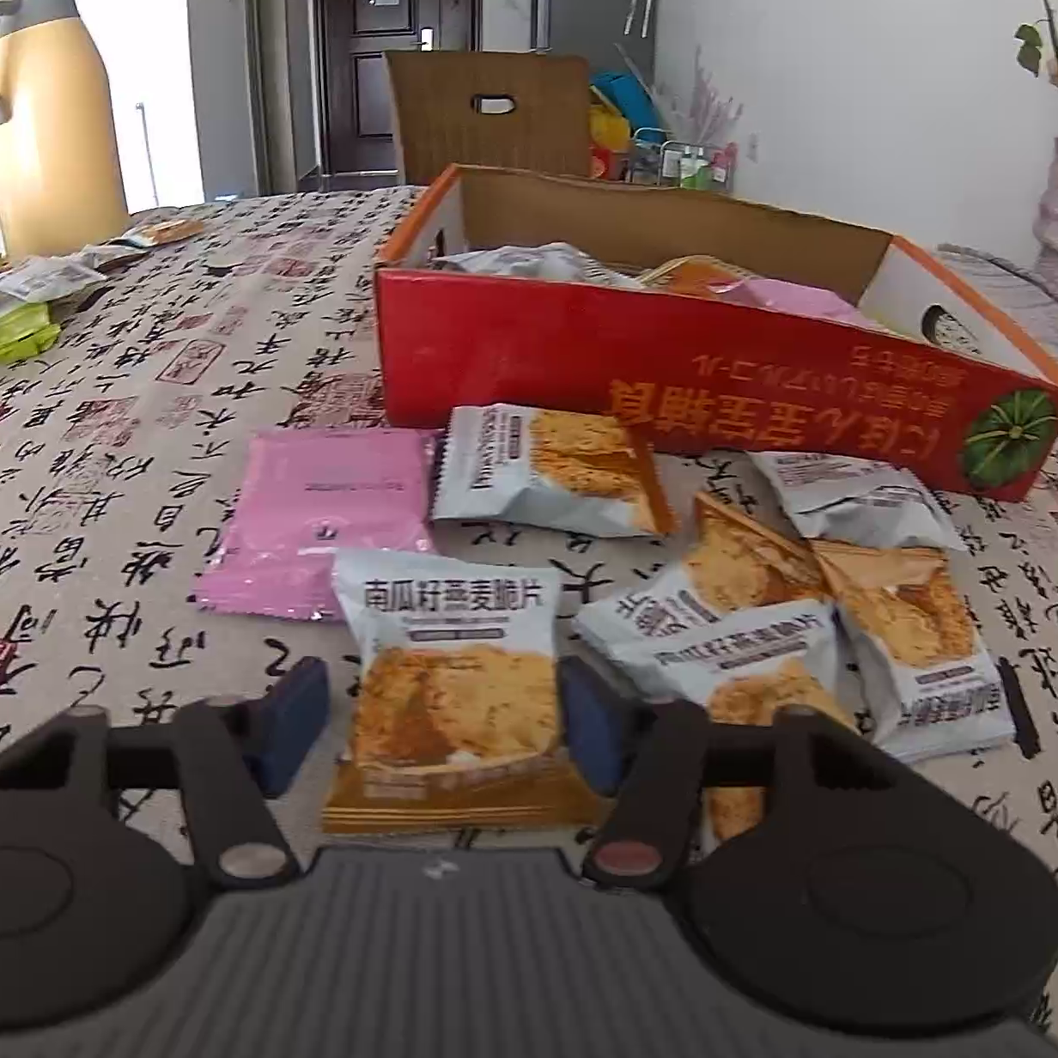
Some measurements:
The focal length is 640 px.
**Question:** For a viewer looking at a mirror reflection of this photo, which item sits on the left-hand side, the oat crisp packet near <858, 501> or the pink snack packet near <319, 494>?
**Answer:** The oat crisp packet.

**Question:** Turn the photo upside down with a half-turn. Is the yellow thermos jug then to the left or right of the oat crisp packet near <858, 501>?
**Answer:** Right.

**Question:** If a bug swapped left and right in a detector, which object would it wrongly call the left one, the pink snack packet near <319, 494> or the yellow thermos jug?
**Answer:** The pink snack packet.

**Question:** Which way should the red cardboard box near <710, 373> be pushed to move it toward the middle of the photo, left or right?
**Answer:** Left.

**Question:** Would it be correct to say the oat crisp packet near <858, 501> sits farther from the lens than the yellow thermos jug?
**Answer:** No.

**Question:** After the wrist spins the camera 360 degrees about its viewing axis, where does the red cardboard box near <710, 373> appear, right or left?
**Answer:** Right.

